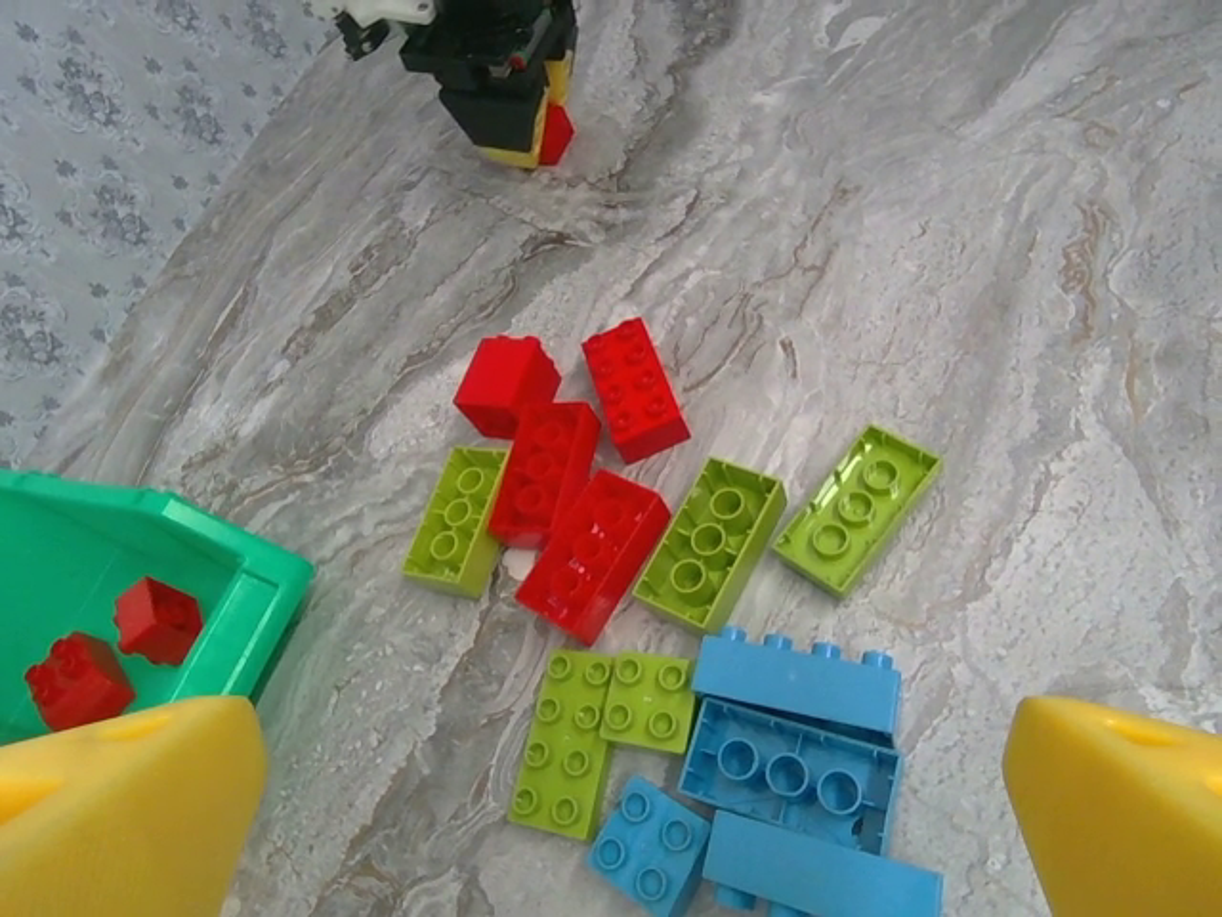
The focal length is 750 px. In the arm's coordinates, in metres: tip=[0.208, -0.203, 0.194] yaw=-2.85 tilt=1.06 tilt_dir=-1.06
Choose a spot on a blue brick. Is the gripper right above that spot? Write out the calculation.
Blue brick: at (812, 782)
Going straight down, the gripper lands at: (820, 853)
Offset right in the image ≈ -0.002 m
Offset up in the image ≈ 0.020 m
Image right, in the arm's axes = (cos(yaw), sin(yaw)) = (cos(-2.85), sin(-2.85)) = (-0.958, -0.287)
Image up, in the arm's axes = (-sin(yaw), cos(yaw)) = (0.287, -0.958)
Move = offset right × image right + offset up × image up = -0.002 × (-0.958, -0.287) + 0.020 × (0.287, -0.958) = (0.008, -0.019) m
Goal = tip + move = (0.208, -0.203) + (0.008, -0.019) = (0.216, -0.222) m
Distance to move = √(0.008² + (-0.019)²) = 0.021 m
Lined up (within 0.02 m)? 0.021 ≥ 0.02, so no
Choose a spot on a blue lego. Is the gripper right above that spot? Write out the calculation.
Blue lego: at (652, 841)
Going straight down, the gripper lands at: (820, 853)
Offset right in the image ≈ -0.054 m
Offset up in the image ≈ 0.006 m
Image right, in the arm's axes = (cos(yaw), sin(yaw)) = (cos(-2.85), sin(-2.85)) = (-0.958, -0.287)
Image up, in the arm's axes = (-sin(yaw), cos(yaw)) = (0.287, -0.958)
Move = offset right × image right + offset up × image up = -0.054 × (-0.958, -0.287) + 0.006 × (0.287, -0.958) = (0.053, 0.010) m
Goal = tip + move = (0.208, -0.203) + (0.053, 0.010) = (0.261, -0.193) m
Distance to move = √(0.053² + 0.010²) = 0.054 m
Lined up (within 0.02 m)? 0.054 ≥ 0.02, so no
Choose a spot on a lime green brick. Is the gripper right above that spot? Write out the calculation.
Lime green brick: at (860, 507)
Going straight down, the gripper lands at: (820, 853)
Offset right in the image ≈ 0.027 m
Offset up in the image ≈ 0.117 m
Image right, in the arm's axes = (cos(yaw), sin(yaw)) = (cos(-2.85), sin(-2.85)) = (-0.958, -0.287)
Image up, in the arm's axes = (-sin(yaw), cos(yaw)) = (0.287, -0.958)
Move = offset right × image right + offset up × image up = 0.027 × (-0.958, -0.287) + 0.117 × (0.287, -0.958) = (0.008, -0.120) m
Goal = tip + move = (0.208, -0.203) + (0.008, -0.120) = (0.216, -0.323) m
Distance to move = √(0.008² + (-0.120)²) = 0.120 m
Lined up (within 0.02 m)? 0.120 ≥ 0.02, so no
